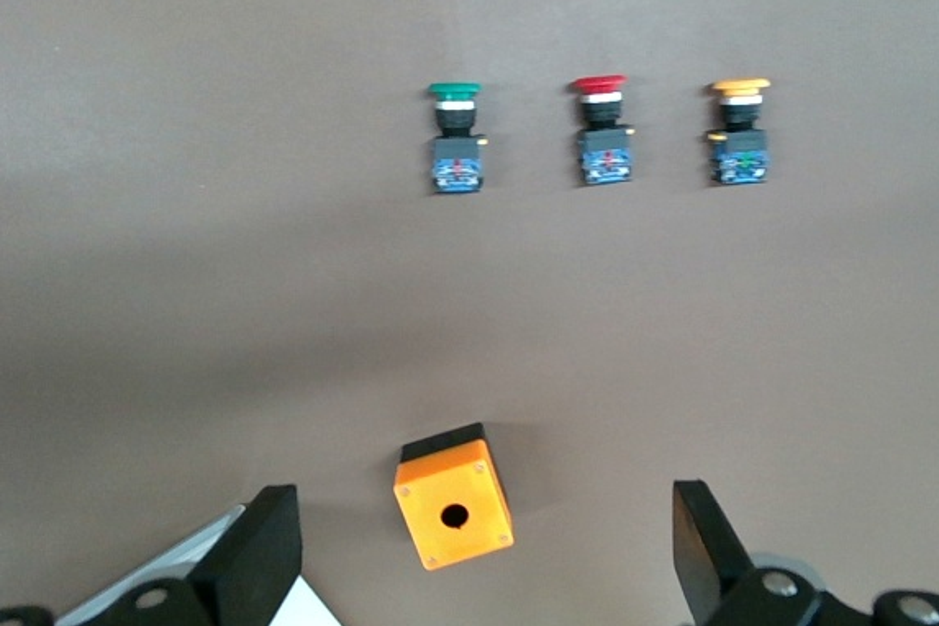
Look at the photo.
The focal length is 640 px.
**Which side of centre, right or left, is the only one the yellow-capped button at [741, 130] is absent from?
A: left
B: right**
A

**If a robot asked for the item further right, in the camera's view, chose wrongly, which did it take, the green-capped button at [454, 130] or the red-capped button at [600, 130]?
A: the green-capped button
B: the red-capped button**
A

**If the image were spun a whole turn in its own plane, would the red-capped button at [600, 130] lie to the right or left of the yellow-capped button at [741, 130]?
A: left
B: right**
A

